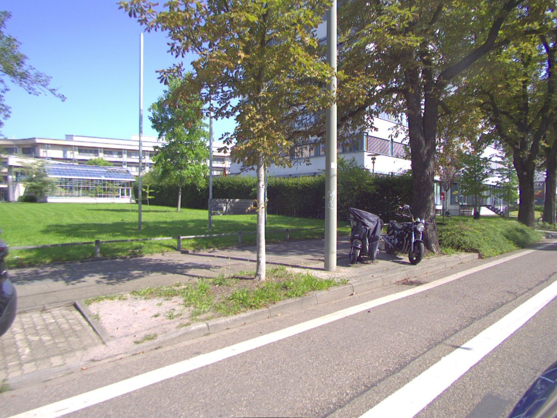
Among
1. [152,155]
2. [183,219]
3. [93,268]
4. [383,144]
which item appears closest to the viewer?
[93,268]

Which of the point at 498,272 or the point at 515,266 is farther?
the point at 515,266

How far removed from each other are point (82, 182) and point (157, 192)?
20.7 metres

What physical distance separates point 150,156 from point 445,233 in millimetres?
20683

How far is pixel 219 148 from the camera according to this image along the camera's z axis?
20.1 feet

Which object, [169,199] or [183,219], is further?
[169,199]

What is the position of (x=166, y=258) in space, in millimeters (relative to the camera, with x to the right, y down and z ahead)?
(-2765, 1161, 8454)

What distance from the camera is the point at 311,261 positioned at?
8668 mm

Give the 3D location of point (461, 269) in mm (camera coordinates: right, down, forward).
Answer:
(4330, 1389, 8296)

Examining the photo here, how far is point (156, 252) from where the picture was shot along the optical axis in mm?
9000

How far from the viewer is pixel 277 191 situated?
28.2 metres

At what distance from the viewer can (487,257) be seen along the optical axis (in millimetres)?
10174

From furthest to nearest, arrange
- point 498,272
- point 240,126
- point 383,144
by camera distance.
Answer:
point 383,144, point 498,272, point 240,126

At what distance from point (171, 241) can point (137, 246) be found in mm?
1205

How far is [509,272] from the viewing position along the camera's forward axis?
25.2ft

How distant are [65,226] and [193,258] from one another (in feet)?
32.0

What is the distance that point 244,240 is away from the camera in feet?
37.1

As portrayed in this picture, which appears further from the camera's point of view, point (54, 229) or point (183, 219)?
point (183, 219)

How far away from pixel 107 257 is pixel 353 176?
44.2ft

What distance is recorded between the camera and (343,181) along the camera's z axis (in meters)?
20.7

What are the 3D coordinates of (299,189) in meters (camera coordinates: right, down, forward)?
(1.54, -1.41, 26.10)

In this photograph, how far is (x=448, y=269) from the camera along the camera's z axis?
851cm

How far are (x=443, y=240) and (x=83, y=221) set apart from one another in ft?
57.7
